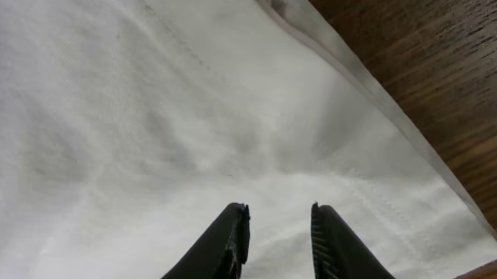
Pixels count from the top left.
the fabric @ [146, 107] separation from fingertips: 5 centimetres.
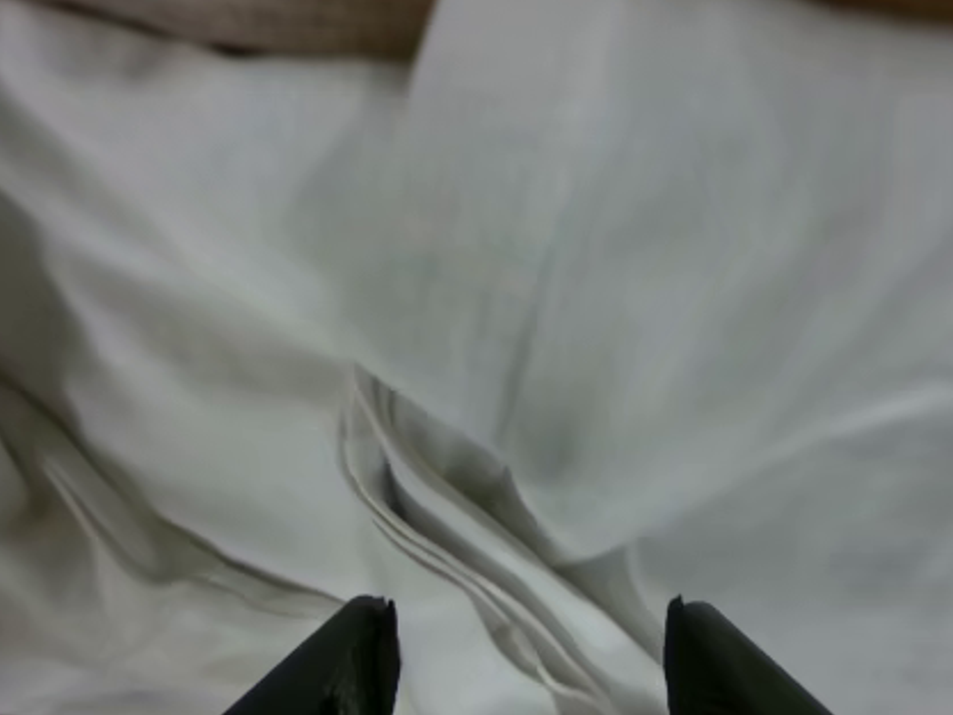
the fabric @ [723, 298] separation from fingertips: 6 centimetres.
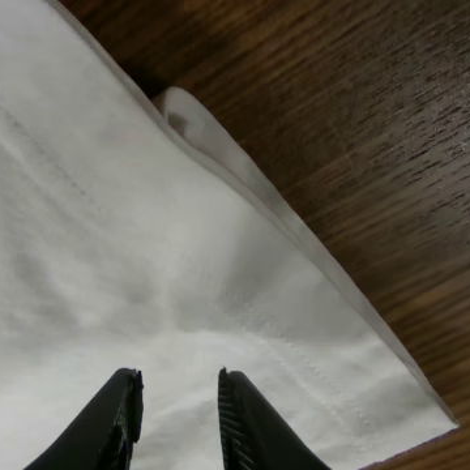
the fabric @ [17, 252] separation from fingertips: 5 centimetres.
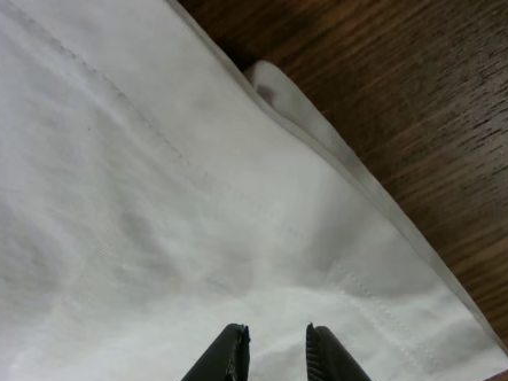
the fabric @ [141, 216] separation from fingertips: 5 centimetres.
